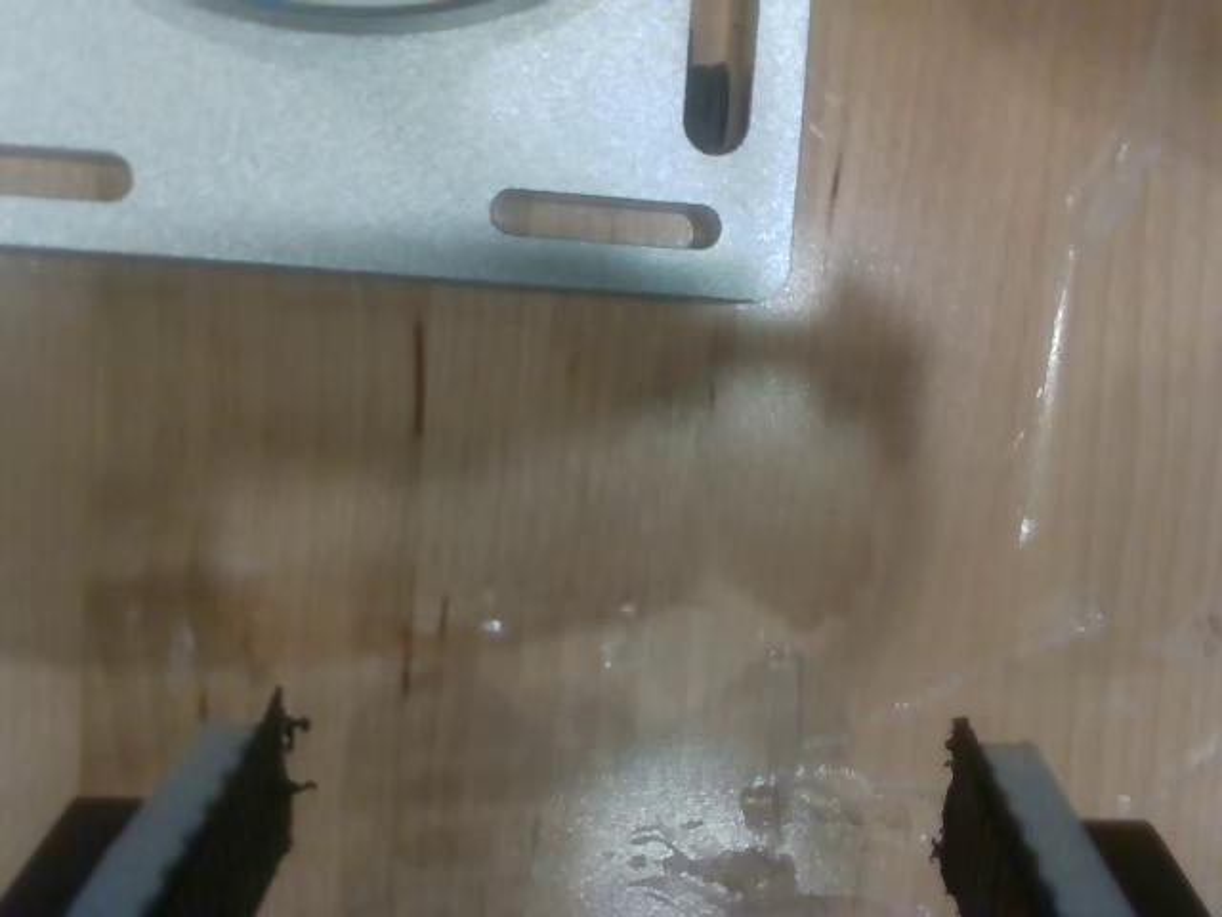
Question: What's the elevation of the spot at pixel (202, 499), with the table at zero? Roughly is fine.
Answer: 0 mm

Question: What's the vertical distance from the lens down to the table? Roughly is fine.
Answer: 171 mm

